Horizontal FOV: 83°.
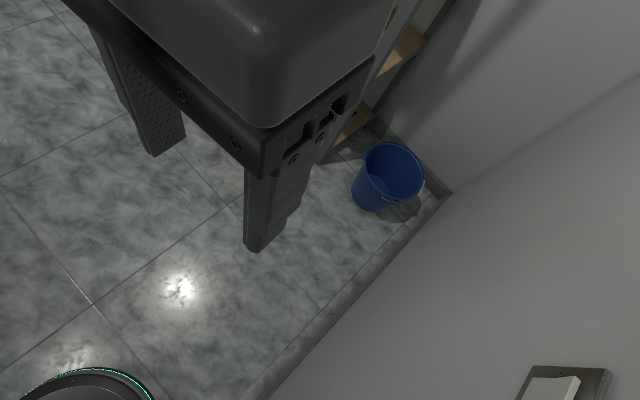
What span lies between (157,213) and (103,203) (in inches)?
7.95

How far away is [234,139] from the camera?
3.69 inches

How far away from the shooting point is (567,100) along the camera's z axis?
1204 mm

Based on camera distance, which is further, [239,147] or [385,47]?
[385,47]

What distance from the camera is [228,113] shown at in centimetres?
8.7

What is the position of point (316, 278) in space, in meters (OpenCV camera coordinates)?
(-0.015, 0.337, 1.556)

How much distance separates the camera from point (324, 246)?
63.82 inches

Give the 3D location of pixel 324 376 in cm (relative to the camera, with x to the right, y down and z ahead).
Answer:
(1.2, 47.3, 97.2)

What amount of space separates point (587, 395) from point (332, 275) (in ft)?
4.22

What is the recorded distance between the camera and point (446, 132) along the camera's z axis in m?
1.62

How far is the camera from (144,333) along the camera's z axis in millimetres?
1303

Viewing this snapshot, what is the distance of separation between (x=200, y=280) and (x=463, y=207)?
1049mm

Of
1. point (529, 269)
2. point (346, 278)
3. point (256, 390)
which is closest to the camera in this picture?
point (529, 269)

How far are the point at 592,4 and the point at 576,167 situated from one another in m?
0.55

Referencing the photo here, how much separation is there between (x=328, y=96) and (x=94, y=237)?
1.55 metres

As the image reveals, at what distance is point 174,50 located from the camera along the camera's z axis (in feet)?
0.27

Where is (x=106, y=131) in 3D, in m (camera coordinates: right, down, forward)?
(-0.904, -0.290, 1.536)

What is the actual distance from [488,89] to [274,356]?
1303mm

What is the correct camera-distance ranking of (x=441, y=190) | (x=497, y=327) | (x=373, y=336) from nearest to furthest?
(x=497, y=327) → (x=373, y=336) → (x=441, y=190)

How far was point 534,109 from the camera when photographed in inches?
50.99

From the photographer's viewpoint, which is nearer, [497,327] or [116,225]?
[497,327]

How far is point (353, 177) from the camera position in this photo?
70.86 inches

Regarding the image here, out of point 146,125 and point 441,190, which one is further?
point 441,190
